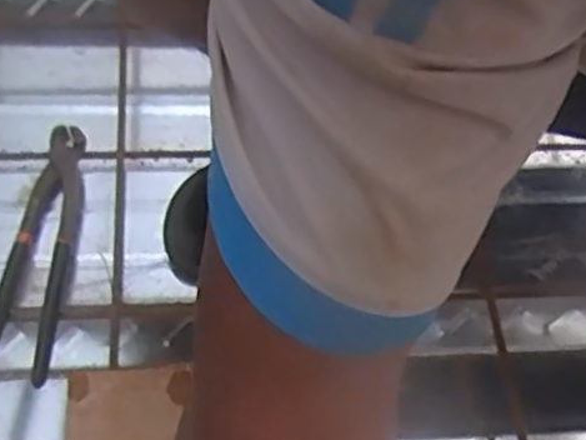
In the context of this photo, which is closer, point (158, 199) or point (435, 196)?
point (435, 196)

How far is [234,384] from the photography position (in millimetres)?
260

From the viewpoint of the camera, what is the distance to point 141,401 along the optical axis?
0.498 meters

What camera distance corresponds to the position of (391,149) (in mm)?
208

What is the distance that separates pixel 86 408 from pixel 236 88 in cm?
32.6

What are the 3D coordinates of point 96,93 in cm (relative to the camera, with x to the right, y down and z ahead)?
(-18.8, -12.1, 75.8)

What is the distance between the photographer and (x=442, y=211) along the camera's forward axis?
0.221 m

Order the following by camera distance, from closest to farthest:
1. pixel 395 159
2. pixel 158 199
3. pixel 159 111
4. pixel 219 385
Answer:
pixel 395 159 → pixel 219 385 → pixel 158 199 → pixel 159 111

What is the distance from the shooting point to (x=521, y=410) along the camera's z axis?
62.7 centimetres

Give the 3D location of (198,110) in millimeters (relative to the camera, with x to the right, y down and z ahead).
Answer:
(-91, -104, 751)

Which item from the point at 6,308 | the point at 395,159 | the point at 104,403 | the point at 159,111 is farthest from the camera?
the point at 159,111

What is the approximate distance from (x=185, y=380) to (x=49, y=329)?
131mm

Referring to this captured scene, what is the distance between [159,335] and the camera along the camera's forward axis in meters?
0.617

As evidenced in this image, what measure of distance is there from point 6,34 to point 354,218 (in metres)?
0.629

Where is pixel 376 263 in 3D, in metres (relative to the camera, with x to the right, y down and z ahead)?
(0.024, 0.012, 0.224)

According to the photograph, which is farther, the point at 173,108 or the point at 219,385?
the point at 173,108

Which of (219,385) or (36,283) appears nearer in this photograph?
(219,385)

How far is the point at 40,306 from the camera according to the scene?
23.65 inches

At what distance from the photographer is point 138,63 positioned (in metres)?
0.811

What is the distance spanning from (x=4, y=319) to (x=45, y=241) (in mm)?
70

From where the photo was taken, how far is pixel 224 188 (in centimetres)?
25.6

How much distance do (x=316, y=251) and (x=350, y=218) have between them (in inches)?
0.57

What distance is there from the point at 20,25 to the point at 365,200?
0.630 meters
